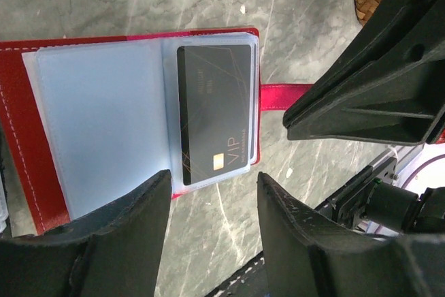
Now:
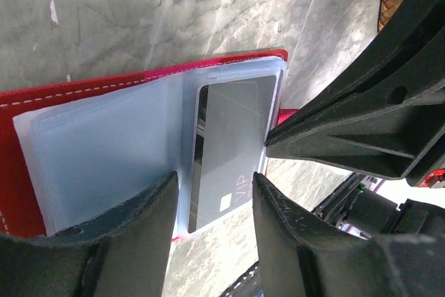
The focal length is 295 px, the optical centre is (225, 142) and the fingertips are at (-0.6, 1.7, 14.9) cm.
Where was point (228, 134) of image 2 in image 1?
[210, 94]
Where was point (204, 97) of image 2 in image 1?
[181, 57]
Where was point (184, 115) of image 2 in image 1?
[163, 75]
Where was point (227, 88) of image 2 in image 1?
[202, 51]
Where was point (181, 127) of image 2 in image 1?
[161, 86]
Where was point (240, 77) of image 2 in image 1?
[214, 43]
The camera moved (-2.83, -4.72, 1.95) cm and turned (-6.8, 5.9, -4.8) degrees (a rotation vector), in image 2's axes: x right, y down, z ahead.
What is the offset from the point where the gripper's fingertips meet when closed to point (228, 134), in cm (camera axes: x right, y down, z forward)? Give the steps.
In image 1: (210, 94)
Lens distortion: small
Corrected for the turn = (210, 94) rotated by (6.8, -5.9, 4.8) degrees = (184, 54)
Shift in y = 54 - 134 = -80 px
Pixels from centre = 54 - 142 = -88 px
Depth = (focal length * move down - pixels from centre * move ahead) / shift = (295 * (-4.72) - (-88) * 1.95) / (-80) = (-1392.4 - (-171.6)) / (-80) = -1220.8 / (-80) = 15.3 cm
Right of the camera = (x - centre x) * depth / focal length = (228 - 225) * 15.3 / 295 = 0.2 cm
Down from the camera = (y - centre y) * depth / focal length = (134 - 142) * 15.3 / 295 = -0.4 cm
From the fingertips = (right, down, depth) - fingertips = (0.2, -0.4, 15.3) - (-0.6, 1.7, 14.9) = (0.8, -2.1, 0.4) cm
Is that point where the fingertips would close? no
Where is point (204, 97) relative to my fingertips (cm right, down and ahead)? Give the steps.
In image 1: (181, 57)
Lens distortion: small
Corrected for the turn = (181, 57) rotated by (6.8, -5.9, 4.8) degrees = (156, 10)
Shift in y = 10 - 97 = -87 px
Pixels from centre = 10 - 142 = -132 px
Depth = (focal length * move down - pixels from centre * move ahead) / shift = (295 * (-4.72) - (-132) * 1.95) / (-87) = (-1392.4 - (-257.4)) / (-87) = -1135 / (-87) = 13.0 cm
Right of the camera = (x - centre x) * depth / focal length = (204 - 225) * 13.0 / 295 = -0.9 cm
Down from the camera = (y - centre y) * depth / focal length = (97 - 142) * 13.0 / 295 = -2.0 cm
From the fingertips = (right, down, depth) - fingertips = (-0.9, -2.0, 13.0) - (-0.6, 1.7, 14.9) = (-0.3, -3.7, -1.9) cm
Is that point where the fingertips would close? no
